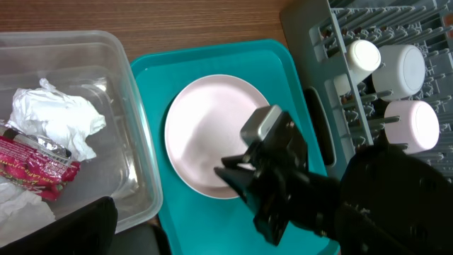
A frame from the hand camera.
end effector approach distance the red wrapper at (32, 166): 0.116 meters
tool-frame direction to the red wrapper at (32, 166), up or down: down
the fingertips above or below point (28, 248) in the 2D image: above
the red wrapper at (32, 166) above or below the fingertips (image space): above
